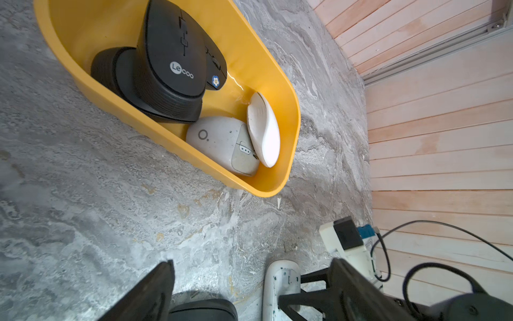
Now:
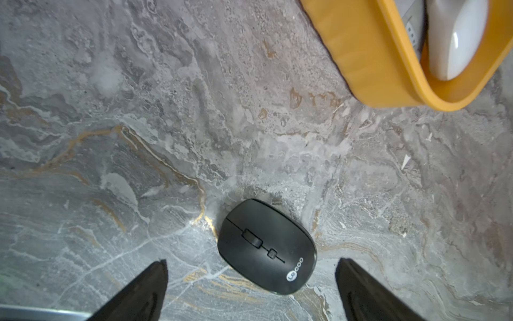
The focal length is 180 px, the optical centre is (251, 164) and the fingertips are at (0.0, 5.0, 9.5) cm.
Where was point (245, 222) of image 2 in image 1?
out of view
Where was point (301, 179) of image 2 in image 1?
[209, 263]
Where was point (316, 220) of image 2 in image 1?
[232, 283]
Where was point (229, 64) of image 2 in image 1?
[115, 218]
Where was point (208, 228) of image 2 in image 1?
out of view
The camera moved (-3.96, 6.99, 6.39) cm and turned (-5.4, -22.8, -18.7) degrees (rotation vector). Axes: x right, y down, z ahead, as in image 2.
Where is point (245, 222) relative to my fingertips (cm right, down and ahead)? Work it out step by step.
In image 1: out of view, so can't triangulate
Estimated depth ≈ 14.0 cm
Right of the camera ≈ -0.5 cm
Down from the camera ≈ 4.2 cm
Offset = (right, down, depth) − fingertips = (-0.5, 4.2, 14.0) − (0.0, 5.0, 9.5) = (-0.5, -0.8, 4.5) cm
Between the fingers? no
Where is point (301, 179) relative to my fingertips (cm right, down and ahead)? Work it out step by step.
In image 1: (209, 263)
Lens distortion: small, but non-square pixels can throw off triangulation
Estimated depth ≈ 17.3 cm
Right of the camera = (x − centre x) × depth ÷ focal length = (301 − 251) × 17.3 ÷ 180 = 4.8 cm
Down from the camera = (y − centre y) × depth ÷ focal length = (179 − 164) × 17.3 ÷ 180 = 1.4 cm
Offset = (right, down, depth) − fingertips = (4.8, 1.4, 17.3) − (0.0, 5.0, 9.5) = (4.8, -3.6, 7.8) cm
Between the fingers? no
